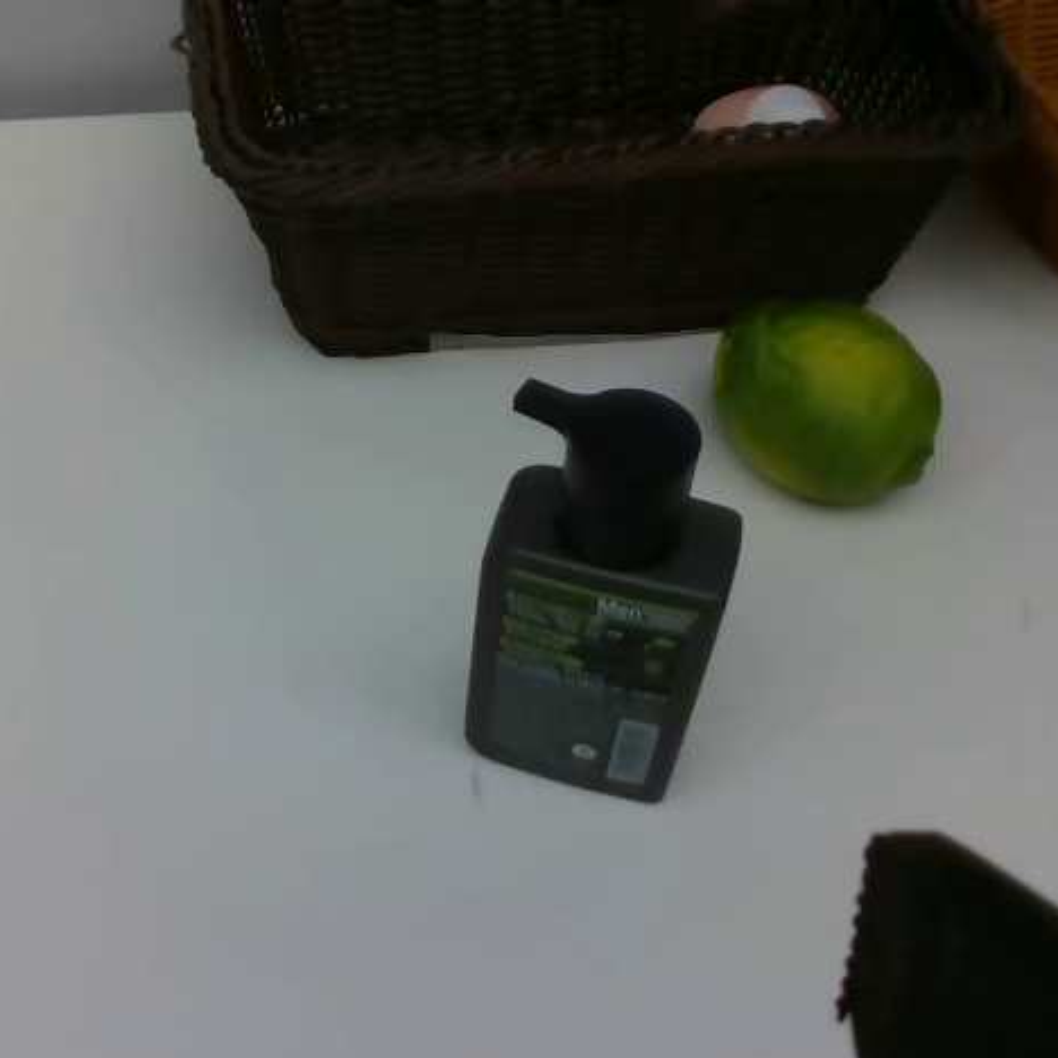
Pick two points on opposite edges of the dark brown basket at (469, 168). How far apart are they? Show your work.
Physical size: about 25.7 cm
Edge pixels: (222, 177), (952, 177)
Apparent size = 952 - 222 = 730 px
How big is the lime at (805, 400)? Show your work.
Physical size: about 7.5 cm
Edge pixels: (715, 390), (939, 415)
Apparent size = sqrt((939 - 715)^2 + (415 - 390)^2) = 225 px
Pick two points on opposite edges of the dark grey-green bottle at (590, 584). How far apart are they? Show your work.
Physical size: about 6.1 cm
Edge pixels: (485, 564), (722, 611)
Apparent size = sqrt((722 - 485)^2 + (611 - 564)^2) = 242 px
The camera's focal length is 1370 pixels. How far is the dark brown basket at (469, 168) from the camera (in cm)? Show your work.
Depth = focal length * physical size / apparent size = 1370 * 25.7 / 730 = 48.2 cm
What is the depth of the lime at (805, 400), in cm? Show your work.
Depth = focal length * physical size / apparent size = 1370 * 7.5 / 225 = 45.7 cm
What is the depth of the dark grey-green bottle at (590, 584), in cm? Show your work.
Depth = focal length * physical size / apparent size = 1370 * 6.1 / 242 = 34.5 cm
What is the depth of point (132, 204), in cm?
59.8
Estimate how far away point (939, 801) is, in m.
0.41
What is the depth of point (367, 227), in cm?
47.2
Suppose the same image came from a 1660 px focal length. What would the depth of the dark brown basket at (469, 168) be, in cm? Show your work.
Depth = focal length * physical size / apparent size = 1660 * 25.7 / 730 = 58.4 cm
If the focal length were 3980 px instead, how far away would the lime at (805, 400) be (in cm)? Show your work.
Depth = focal length * physical size / apparent size = 3980 * 7.5 / 225 = 132.7 cm
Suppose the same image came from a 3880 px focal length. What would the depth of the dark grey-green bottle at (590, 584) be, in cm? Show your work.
Depth = focal length * physical size / apparent size = 3880 * 6.1 / 242 = 97.8 cm
